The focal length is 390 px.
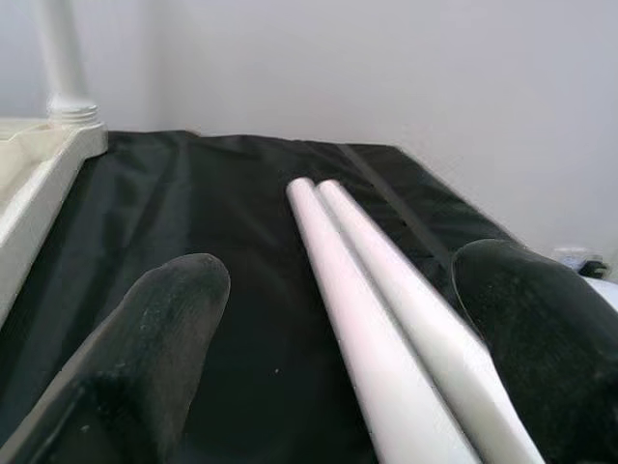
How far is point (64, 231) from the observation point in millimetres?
280

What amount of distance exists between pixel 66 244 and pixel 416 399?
246mm

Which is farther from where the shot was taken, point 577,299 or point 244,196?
point 244,196

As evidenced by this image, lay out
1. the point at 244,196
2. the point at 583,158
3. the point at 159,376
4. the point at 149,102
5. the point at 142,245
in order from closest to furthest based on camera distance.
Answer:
the point at 159,376
the point at 142,245
the point at 244,196
the point at 149,102
the point at 583,158

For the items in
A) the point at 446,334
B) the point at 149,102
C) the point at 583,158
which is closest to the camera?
the point at 446,334

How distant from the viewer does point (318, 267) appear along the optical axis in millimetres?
267

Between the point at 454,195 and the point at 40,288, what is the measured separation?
1.379ft

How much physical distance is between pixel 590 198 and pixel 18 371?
96.6 centimetres

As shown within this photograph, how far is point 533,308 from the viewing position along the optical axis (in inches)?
2.69

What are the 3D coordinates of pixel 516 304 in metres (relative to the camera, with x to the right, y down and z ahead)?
(0.039, 0.015, 0.073)

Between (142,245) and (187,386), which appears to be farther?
(142,245)

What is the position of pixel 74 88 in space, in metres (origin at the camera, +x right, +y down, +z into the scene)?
(-0.256, -0.150, 0.418)

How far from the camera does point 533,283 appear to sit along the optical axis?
0.071 meters

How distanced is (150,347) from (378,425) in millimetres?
126

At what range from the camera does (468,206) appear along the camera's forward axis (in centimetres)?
44.7

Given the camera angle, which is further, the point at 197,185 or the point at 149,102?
the point at 149,102

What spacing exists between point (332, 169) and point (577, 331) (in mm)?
462

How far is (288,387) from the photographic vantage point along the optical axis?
7.50 inches

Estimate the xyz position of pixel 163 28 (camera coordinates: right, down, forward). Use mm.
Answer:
(-199, -268, 522)

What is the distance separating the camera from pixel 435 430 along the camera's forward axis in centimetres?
14.4

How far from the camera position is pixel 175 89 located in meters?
0.556

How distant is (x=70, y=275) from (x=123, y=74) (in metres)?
0.399

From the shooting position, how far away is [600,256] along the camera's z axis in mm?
868
